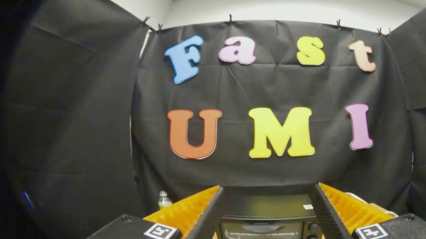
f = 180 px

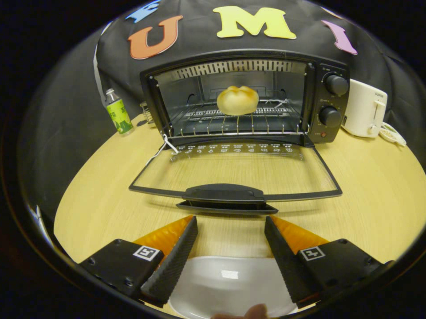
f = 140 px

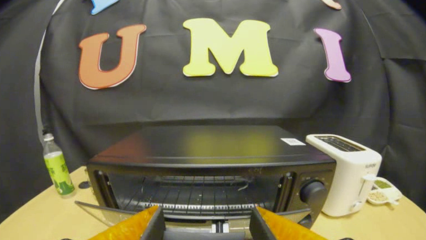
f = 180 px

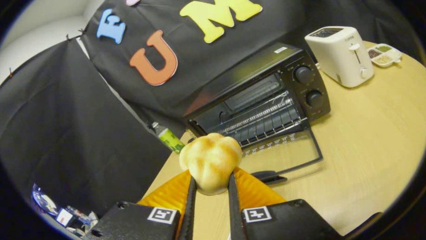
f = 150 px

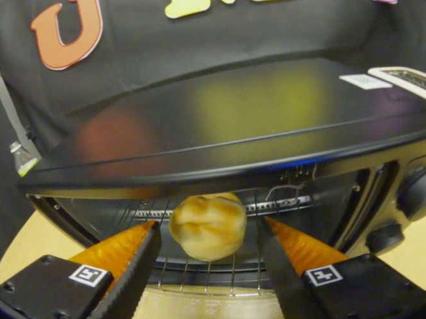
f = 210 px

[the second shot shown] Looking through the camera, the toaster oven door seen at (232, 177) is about 20.5 centimeters away.
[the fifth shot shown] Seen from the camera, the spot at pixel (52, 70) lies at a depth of 41.7 centimeters.
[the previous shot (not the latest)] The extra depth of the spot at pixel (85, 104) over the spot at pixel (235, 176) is 56.0 centimeters.
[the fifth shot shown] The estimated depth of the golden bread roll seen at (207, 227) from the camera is 14.0 centimeters.
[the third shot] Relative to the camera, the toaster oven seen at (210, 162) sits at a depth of 18.3 centimeters.
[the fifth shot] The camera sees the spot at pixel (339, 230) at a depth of 12.2 centimeters.
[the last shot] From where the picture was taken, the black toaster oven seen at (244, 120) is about 11.0 centimeters away.
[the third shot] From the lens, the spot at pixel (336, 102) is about 63.0 centimeters away.
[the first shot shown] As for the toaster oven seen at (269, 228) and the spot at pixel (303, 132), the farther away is the spot at pixel (303, 132).
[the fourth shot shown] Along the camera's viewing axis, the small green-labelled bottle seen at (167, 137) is 59.7 centimeters out.
